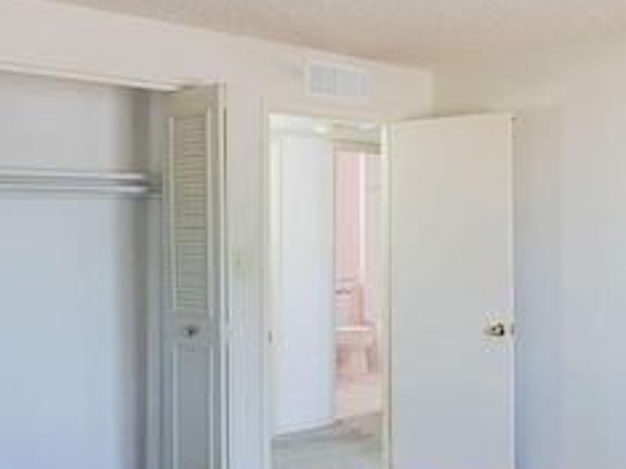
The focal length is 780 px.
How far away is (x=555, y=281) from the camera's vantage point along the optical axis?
151 inches

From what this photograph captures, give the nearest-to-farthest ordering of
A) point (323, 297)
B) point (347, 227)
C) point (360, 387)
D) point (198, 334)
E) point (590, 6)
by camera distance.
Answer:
point (590, 6)
point (198, 334)
point (323, 297)
point (360, 387)
point (347, 227)

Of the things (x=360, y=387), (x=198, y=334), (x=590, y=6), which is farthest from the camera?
(x=360, y=387)

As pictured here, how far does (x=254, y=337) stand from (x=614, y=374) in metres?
1.75

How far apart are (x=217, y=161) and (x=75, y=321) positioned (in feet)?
4.02

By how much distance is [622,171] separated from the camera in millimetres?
3478

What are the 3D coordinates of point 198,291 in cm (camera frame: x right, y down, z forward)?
(-46, 25, 373)

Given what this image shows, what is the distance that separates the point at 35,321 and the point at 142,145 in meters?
0.99

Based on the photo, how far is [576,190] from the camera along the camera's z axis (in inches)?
146

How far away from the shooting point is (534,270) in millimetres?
3962

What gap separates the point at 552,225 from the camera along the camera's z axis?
12.6 ft

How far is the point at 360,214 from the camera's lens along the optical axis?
331 inches

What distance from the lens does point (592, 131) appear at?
11.9 feet

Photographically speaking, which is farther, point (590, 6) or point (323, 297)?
point (323, 297)

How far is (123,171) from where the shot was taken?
4366 millimetres

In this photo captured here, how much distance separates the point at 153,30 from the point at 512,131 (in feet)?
5.80

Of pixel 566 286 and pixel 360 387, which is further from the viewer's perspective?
pixel 360 387

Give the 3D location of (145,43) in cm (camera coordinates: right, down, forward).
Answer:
(-69, -85, 379)

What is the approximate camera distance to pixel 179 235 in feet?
12.6

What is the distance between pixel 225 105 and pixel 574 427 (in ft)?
7.37

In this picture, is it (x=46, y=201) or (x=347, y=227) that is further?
(x=347, y=227)

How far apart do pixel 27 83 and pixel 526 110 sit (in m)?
2.38

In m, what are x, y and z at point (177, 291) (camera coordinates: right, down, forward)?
(-0.57, 0.26, 3.87)
